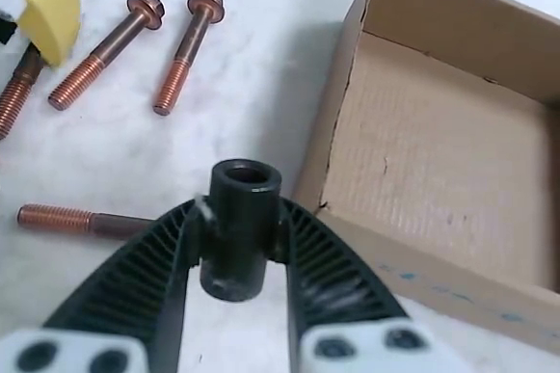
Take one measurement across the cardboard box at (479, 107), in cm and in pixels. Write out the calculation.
Physical size ≈ 15.7 cm
Opposite edges: (412, 298), (517, 3)
Apparent size = √((517 − 412)² + (298 − 3)²) = 313 px
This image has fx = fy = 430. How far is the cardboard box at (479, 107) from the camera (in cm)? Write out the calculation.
Depth = focal length × physical size ÷ apparent size = 430 × 15.7 ÷ 313 = 21.6 cm
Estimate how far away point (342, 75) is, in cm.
20.2
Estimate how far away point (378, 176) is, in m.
0.223
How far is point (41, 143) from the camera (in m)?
0.199
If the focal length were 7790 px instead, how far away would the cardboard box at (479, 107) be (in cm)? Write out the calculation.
Depth = focal length × physical size ÷ apparent size = 7790 × 15.7 ÷ 313 = 390.7 cm
